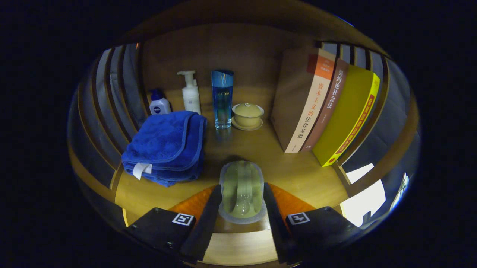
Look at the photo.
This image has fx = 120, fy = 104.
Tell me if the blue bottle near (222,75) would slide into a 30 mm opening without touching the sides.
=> No.
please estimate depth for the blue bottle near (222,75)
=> Looks like 9.1 in.
